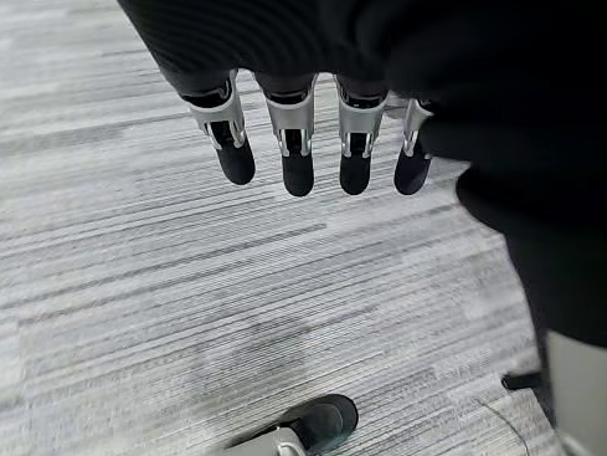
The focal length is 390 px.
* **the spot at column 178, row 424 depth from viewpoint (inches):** 17.9
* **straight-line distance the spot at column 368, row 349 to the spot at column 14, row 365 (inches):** 17.3
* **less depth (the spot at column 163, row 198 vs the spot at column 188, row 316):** spot at column 188, row 316
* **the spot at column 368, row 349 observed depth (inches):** 20.6
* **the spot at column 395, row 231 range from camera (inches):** 24.6
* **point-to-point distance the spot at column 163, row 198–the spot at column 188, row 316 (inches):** 7.4
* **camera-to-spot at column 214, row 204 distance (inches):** 23.8
